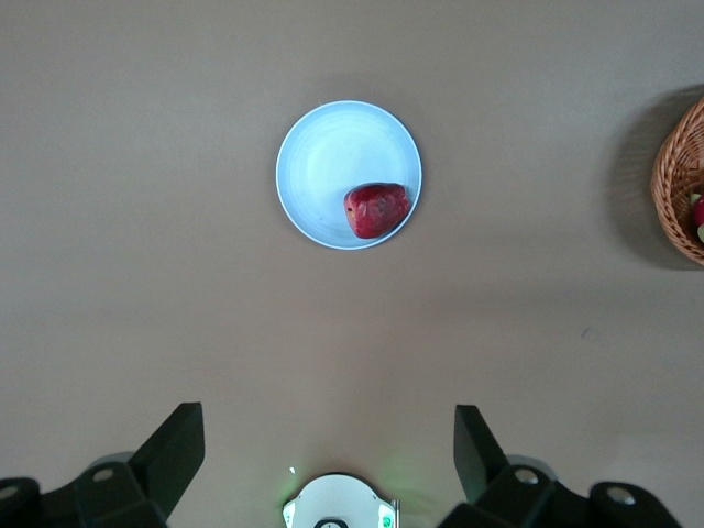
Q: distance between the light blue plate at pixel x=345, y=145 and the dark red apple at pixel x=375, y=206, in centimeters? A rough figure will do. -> ~10 cm
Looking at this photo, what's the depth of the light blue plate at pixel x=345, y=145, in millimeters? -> Looks like 584 mm.
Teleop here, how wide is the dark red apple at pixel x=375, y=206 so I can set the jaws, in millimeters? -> Approximately 84 mm.
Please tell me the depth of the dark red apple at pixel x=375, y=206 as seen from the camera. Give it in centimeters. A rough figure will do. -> Roughly 56 cm.
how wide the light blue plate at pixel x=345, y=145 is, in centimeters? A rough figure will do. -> I'd estimate 20 cm.
